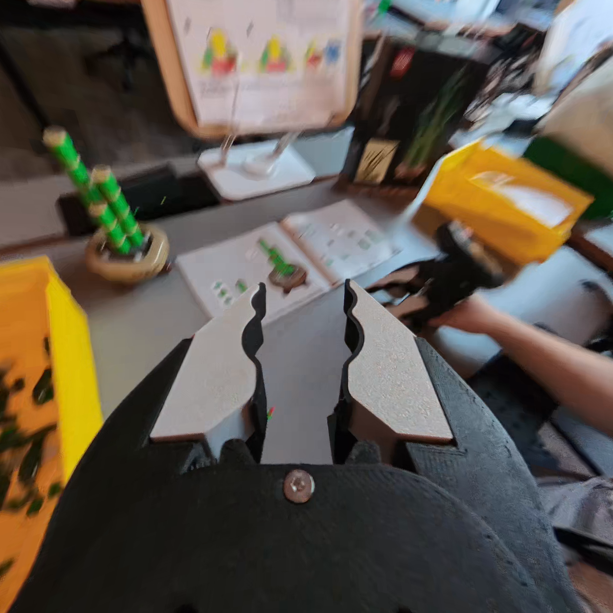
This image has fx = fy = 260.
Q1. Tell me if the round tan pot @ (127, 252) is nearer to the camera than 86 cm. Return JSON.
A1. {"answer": true}

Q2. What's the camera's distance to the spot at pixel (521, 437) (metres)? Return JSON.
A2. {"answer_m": 0.341}

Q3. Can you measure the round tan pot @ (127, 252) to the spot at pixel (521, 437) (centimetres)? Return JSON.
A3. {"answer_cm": 58.0}

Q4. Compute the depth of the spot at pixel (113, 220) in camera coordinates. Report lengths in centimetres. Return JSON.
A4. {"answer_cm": 31.0}

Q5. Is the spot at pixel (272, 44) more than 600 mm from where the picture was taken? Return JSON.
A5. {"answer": false}

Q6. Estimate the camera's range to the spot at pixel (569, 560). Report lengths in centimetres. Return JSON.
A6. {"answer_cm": 25.3}

